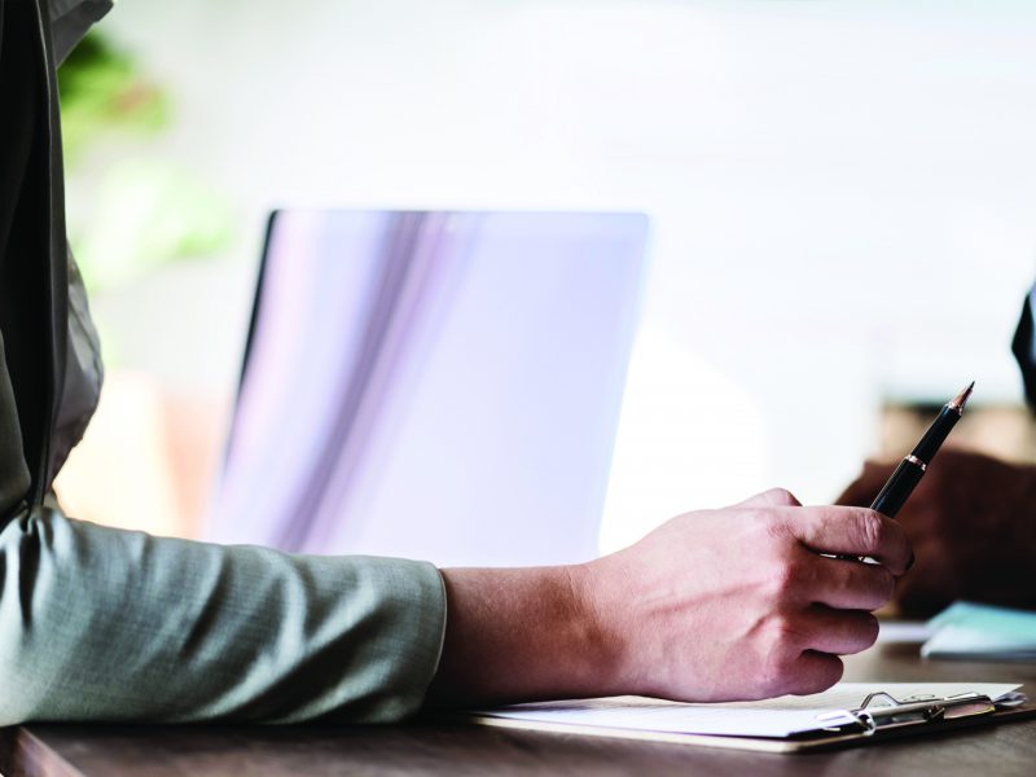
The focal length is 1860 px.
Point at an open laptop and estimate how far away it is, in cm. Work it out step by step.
Location: (433, 385)
Edge pixels: (219, 486), (639, 292)
Span in the image = sqrt((639 - 219)^2 + (486 - 292)^2) = 463 px
Real span: about 23.5 cm
Depth = focal length * real span / span in the image = 1860 * 23.5 / 463 = 94.4 cm
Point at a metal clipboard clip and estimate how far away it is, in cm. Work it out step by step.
Location: (917, 710)
Edge pixels: (851, 715), (993, 703)
Span in the image = sqrt((993 - 851)^2 + (715 - 703)^2) = 143 px
Real span: about 5.3 cm
Depth = focal length * real span / span in the image = 1860 * 5.3 / 143 = 68.9 cm
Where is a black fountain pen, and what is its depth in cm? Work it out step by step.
Location: (917, 461)
Edge pixels: (847, 560), (974, 381)
Span in the image = sqrt((974 - 847)^2 + (560 - 381)^2) = 219 px
Real span: about 8.5 cm
Depth = focal length * real span / span in the image = 1860 * 8.5 / 219 = 72.2 cm
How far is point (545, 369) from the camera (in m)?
0.900
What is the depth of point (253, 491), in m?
1.028
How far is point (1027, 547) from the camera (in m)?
1.175
